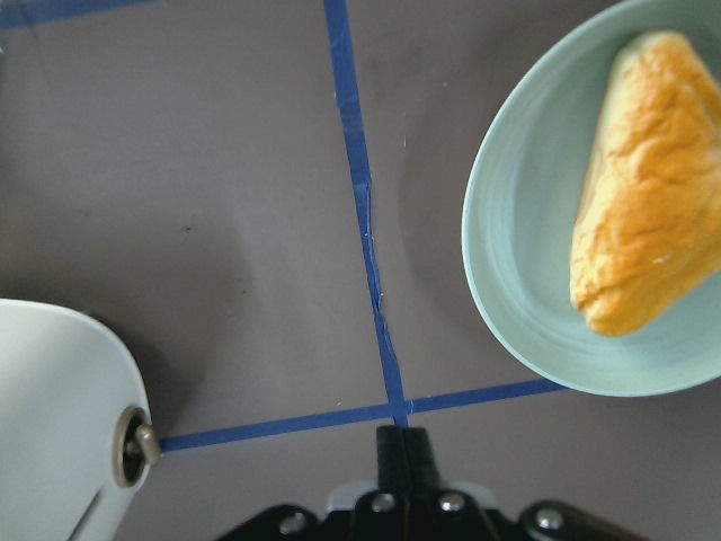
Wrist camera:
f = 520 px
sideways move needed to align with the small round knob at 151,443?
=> Probably 4.6 in to the left.
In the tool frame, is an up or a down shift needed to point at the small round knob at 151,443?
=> Move down.
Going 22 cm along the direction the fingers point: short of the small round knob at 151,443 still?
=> no
